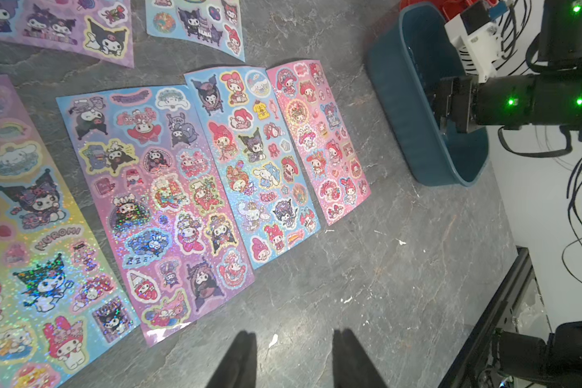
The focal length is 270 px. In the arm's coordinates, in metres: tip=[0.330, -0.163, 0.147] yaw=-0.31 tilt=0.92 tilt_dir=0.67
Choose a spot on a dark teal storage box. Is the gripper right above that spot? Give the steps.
Dark teal storage box: at (446, 158)
Where the gripper would land: (184, 298)
Gap right in the image ≈ 0.301 m
Gap up in the image ≈ 0.147 m
Image right, in the arm's axes = (cos(yaw), sin(yaw)) = (cos(-0.31), sin(-0.31)) = (0.952, -0.305)
Image up, in the arm's axes = (-sin(yaw), cos(yaw)) = (0.305, 0.952)
Move = gap right × image right + gap up × image up = 0.301 × (0.952, -0.305) + 0.147 × (0.305, 0.952) = (0.331, 0.048) m
Target = tip + move = (0.330, -0.163) + (0.331, 0.048) = (0.661, -0.115) m
Length of the move = √(0.331² + 0.048²) = 0.334 m
Lined up (within 0.02 m)? 0.334 ≥ 0.02, so no
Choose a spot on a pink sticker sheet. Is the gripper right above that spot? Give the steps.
Pink sticker sheet: at (305, 99)
Where the gripper would land: (184, 298)
Gap right in the image ≈ 0.109 m
Gap up in the image ≈ 0.188 m
Image right, in the arm's axes = (cos(yaw), sin(yaw)) = (cos(-0.31), sin(-0.31)) = (0.952, -0.305)
Image up, in the arm's axes = (-sin(yaw), cos(yaw)) = (0.305, 0.952)
Move = gap right × image right + gap up × image up = 0.109 × (0.952, -0.305) + 0.188 × (0.305, 0.952) = (0.161, 0.146) m
Target = tip + move = (0.330, -0.163) + (0.161, 0.146) = (0.491, -0.017) m
Length of the move = √(0.161² + 0.146²) = 0.217 m
Lined up (within 0.02 m)? 0.217 ≥ 0.02, so no
